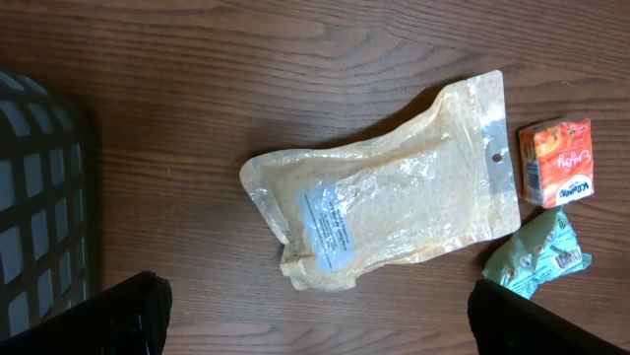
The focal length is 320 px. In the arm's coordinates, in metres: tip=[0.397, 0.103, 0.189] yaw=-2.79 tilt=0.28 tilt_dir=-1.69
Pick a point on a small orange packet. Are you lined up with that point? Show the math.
Small orange packet: at (556, 144)
Going straight down, the gripper lands at: (288, 177)
Offset right in the image ≈ 0.237 m
Offset up in the image ≈ 0.025 m
Image right, in the arm's axes = (cos(yaw), sin(yaw)) = (cos(-2.79), sin(-2.79)) = (-0.939, -0.344)
Image up, in the arm's axes = (-sin(yaw), cos(yaw)) = (0.344, -0.939)
Move = offset right × image right + offset up × image up = 0.237 × (-0.939, -0.344) + 0.025 × (0.344, -0.939) = (-0.214, -0.105) m
Target = tip + move = (0.397, 0.103) + (-0.214, -0.105) = (0.183, -0.002) m
Distance to move = √((-0.214)² + (-0.105)²) = 0.238 m
Lined up (within 0.02 m)? 0.238 ≥ 0.02, so no
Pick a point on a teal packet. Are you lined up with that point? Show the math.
Teal packet: at (541, 255)
Going straight down, the gripper lands at: (288, 177)
Offset right in the image ≈ 0.236 m
Offset up in the image ≈ -0.079 m
Image right, in the arm's axes = (cos(yaw), sin(yaw)) = (cos(-2.79), sin(-2.79)) = (-0.939, -0.344)
Image up, in the arm's axes = (-sin(yaw), cos(yaw)) = (0.344, -0.939)
Move = offset right × image right + offset up × image up = 0.236 × (-0.939, -0.344) + (-0.079) × (0.344, -0.939) = (-0.249, -0.007) m
Target = tip + move = (0.397, 0.103) + (-0.249, -0.007) = (0.148, 0.096) m
Distance to move = √((-0.249)² + (-0.007)²) = 0.249 m
Lined up (within 0.02 m)? 0.249 ≥ 0.02, so no
